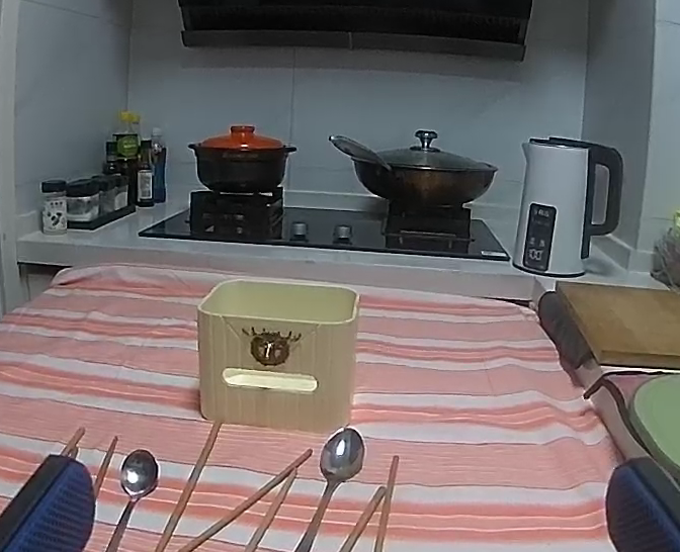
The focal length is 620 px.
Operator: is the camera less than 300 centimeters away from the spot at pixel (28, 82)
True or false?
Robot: true
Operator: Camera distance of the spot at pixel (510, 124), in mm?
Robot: ~1587 millimeters
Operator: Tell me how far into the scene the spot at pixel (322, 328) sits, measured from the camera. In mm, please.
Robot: ~610 millimeters
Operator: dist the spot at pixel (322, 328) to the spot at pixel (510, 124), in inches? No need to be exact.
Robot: ~46 inches
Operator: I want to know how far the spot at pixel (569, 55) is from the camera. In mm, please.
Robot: ~1523 millimeters
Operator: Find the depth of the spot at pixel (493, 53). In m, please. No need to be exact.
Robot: ~1.52 meters
